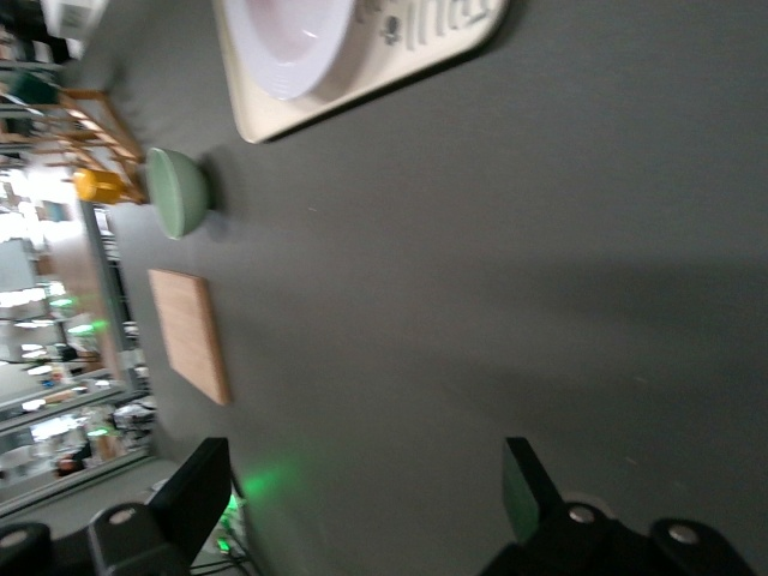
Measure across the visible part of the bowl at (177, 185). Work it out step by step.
Real size ≈ 11.9 cm
Edges: (171, 151), (185, 235)
Size in pixels = sqrt((185 - 171)^2 + (235 - 151)^2) = 85 px
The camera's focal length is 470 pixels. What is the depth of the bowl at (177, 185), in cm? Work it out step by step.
Depth = focal length * real size / size in pixels = 470 * 11.9 / 85 = 65.8 cm
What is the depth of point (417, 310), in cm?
39.0
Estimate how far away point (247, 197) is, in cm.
59.4
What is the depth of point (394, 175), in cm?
37.4
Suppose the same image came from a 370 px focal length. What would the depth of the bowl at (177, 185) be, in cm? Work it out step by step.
Depth = focal length * real size / size in pixels = 370 * 11.9 / 85 = 51.8 cm
